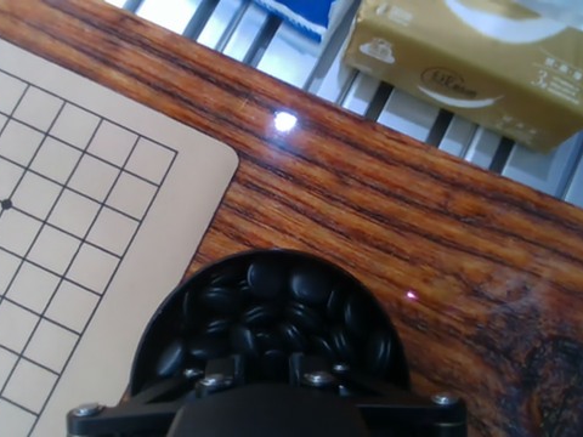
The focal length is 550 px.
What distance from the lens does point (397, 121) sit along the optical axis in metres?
0.33

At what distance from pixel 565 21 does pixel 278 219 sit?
180mm

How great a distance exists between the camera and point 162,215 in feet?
1.01

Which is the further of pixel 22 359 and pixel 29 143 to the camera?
pixel 29 143

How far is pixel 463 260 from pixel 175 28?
8.63 inches

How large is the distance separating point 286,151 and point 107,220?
0.357 ft

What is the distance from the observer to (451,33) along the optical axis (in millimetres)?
281

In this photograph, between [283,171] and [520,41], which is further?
[283,171]

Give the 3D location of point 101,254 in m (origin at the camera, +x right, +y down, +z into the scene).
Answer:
(-0.105, 0.020, 0.301)

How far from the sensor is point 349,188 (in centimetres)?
31.9

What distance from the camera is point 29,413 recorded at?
0.28 meters

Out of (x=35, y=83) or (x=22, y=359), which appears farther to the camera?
(x=35, y=83)

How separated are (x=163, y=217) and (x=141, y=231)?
1.4 centimetres

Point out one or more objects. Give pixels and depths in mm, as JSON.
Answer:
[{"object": "black stone-filled bowl", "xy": [273, 322], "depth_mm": 263}]

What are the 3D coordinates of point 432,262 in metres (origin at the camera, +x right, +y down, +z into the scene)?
(0.080, 0.025, 0.315)

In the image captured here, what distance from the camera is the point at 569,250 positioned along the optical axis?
321 millimetres

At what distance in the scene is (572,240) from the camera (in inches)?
12.68

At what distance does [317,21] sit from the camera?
31.6cm
